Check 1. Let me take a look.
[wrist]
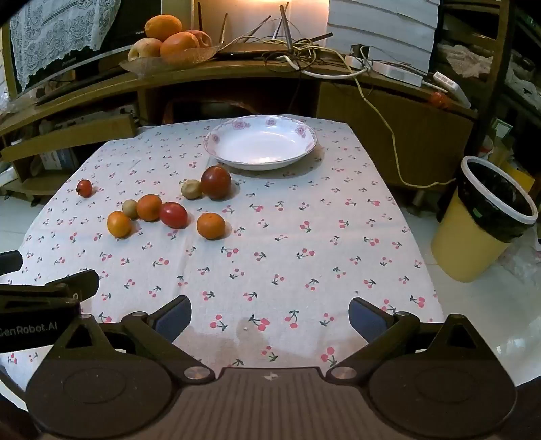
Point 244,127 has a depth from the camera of 433 millimetres.
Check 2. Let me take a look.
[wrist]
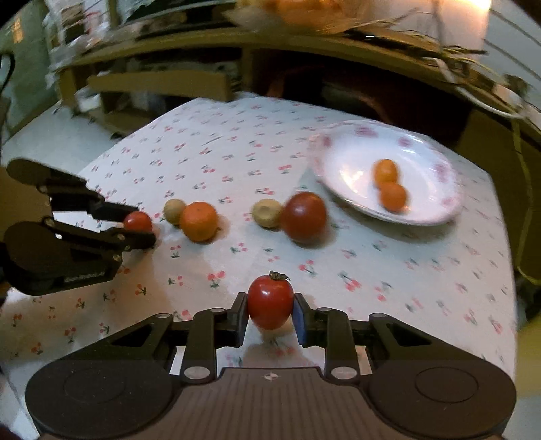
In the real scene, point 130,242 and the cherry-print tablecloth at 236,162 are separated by 163 millimetres, point to point.
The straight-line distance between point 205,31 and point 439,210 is 565 millimetres.
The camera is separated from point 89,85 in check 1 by 488 millimetres.
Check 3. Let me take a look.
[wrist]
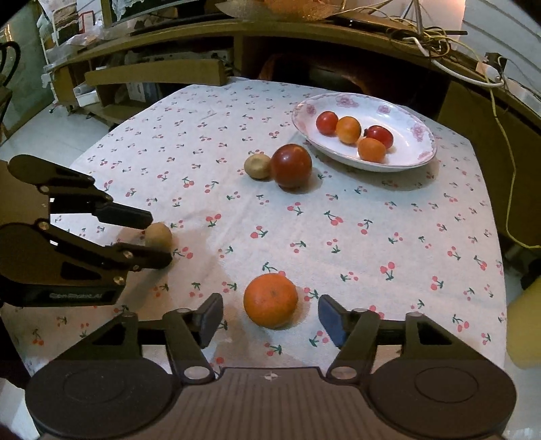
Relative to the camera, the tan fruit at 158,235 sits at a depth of 190 millimetres.
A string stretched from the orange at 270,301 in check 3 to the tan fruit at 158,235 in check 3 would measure 114 millimetres.
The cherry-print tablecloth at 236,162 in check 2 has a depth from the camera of 292 millimetres.
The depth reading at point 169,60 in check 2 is 459 millimetres.
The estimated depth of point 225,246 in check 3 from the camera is 205 millimetres.
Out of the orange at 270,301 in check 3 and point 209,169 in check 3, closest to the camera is the orange at 270,301 in check 3.
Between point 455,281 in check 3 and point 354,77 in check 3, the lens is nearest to point 455,281 in check 3.
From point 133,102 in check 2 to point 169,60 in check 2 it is 392 millimetres.
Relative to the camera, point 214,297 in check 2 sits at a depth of 188 millimetres.
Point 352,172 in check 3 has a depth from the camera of 256 millimetres.
